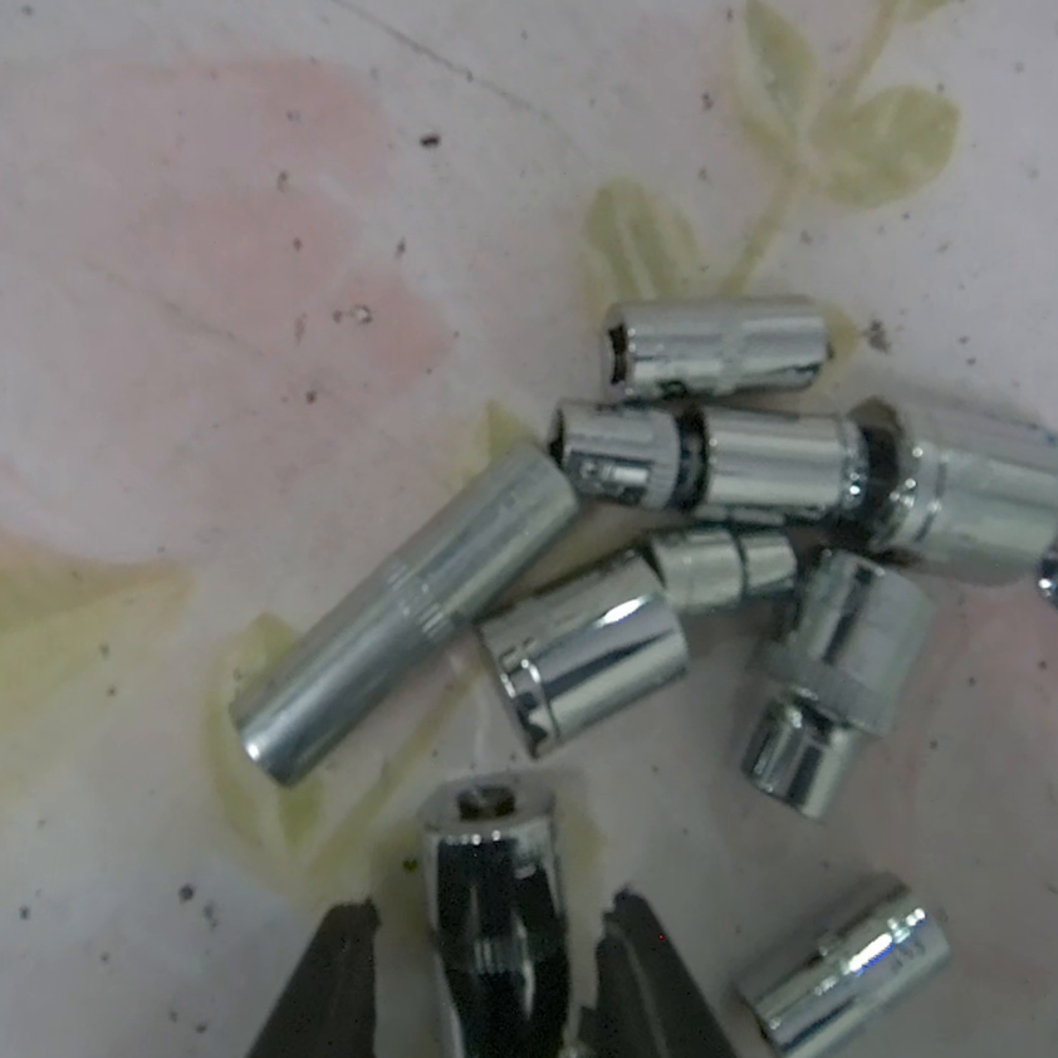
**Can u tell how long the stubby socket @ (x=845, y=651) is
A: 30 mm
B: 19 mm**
A

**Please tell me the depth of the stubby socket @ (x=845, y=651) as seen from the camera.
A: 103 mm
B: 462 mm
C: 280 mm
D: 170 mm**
A

